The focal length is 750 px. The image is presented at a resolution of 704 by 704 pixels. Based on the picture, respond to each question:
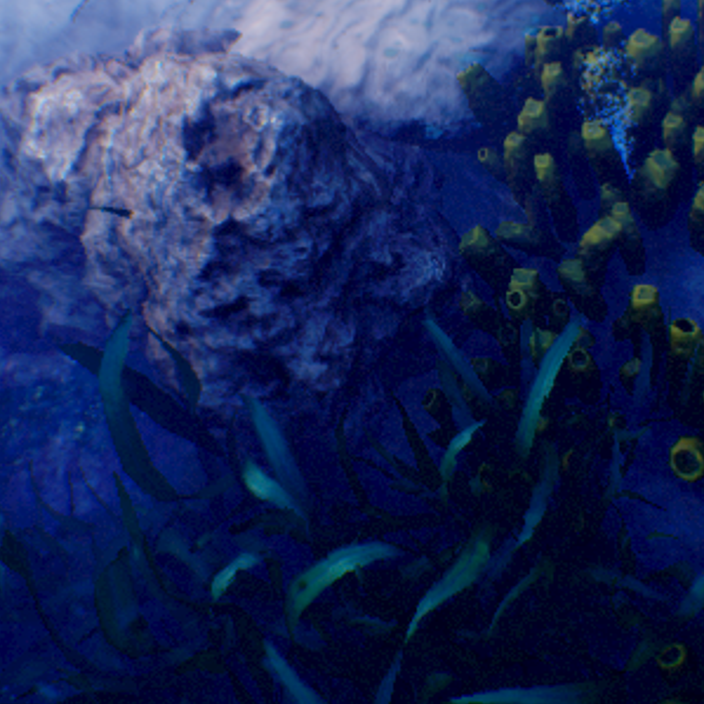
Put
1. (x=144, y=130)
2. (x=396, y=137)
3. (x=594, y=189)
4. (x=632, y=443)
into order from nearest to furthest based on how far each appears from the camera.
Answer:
(x=632, y=443) < (x=144, y=130) < (x=594, y=189) < (x=396, y=137)

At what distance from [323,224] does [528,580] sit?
1.62 meters

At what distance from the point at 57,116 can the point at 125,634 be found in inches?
105

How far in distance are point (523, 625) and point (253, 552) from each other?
1041mm

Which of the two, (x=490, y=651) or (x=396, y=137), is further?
(x=396, y=137)

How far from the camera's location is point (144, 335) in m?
4.21

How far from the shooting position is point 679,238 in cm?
368

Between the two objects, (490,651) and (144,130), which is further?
(144,130)

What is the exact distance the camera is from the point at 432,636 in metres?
2.84

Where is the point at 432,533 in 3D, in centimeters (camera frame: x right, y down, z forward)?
(39, 81, 356)

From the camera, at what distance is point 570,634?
2851mm

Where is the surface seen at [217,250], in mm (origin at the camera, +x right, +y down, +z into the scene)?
(-554, -447, 3256)

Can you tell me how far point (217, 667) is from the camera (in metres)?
2.70

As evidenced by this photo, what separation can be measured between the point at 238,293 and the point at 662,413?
1.97 m

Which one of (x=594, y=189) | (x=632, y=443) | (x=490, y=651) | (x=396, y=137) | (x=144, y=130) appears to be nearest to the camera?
(x=632, y=443)

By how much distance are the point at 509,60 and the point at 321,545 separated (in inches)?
108

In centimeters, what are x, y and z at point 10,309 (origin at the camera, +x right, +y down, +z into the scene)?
(-212, -30, 503)

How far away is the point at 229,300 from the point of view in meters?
3.34

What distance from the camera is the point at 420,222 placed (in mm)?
4015

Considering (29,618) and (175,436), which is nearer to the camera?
(29,618)

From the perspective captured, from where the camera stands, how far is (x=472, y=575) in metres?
2.71

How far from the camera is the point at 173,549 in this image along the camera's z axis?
3.62m

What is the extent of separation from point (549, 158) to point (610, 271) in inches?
28.3
